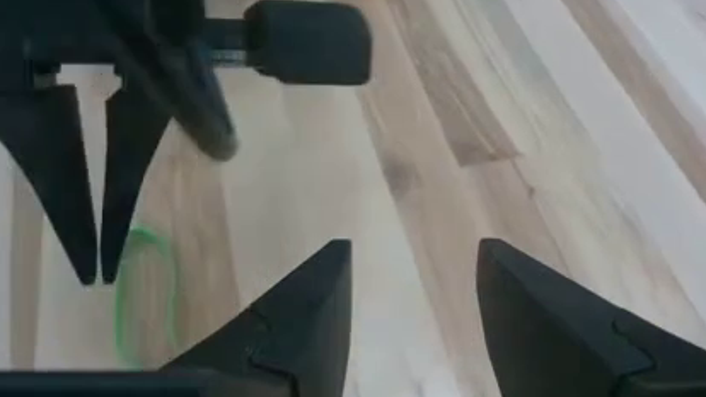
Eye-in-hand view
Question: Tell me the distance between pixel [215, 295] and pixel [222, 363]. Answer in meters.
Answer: 0.212

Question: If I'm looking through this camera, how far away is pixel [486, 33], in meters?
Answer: 0.376

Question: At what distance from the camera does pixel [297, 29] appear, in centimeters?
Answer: 17.3

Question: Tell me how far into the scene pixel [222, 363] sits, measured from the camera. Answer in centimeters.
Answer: 6.2

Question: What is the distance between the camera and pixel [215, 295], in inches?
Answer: 10.5

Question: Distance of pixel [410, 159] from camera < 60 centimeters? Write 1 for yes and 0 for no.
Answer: 1

